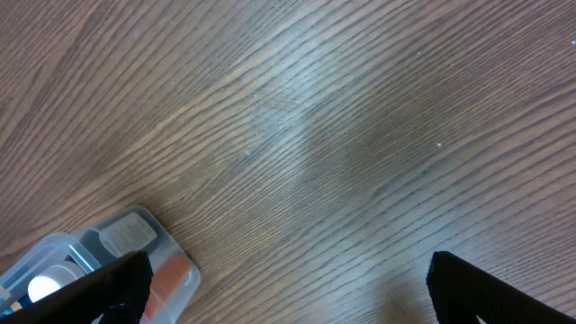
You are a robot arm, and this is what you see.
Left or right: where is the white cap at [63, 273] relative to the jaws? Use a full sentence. Relative to the gripper, the white cap at [63, 273] is on the left.
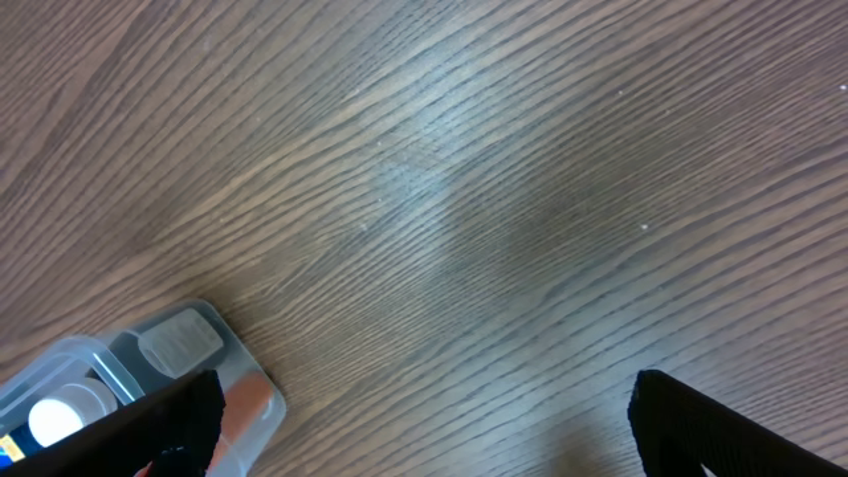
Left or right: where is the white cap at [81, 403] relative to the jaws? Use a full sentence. Relative to the gripper, the white cap at [81, 403] is on the left.
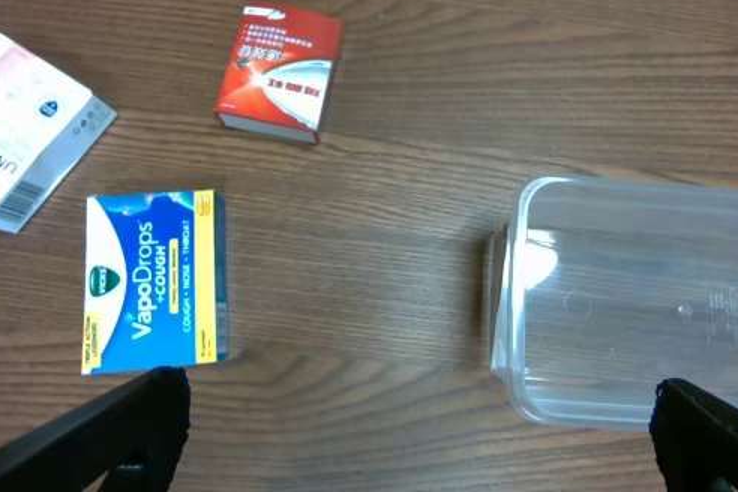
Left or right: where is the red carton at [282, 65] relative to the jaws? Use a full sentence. Relative to the gripper, the red carton at [282, 65] is on the left.
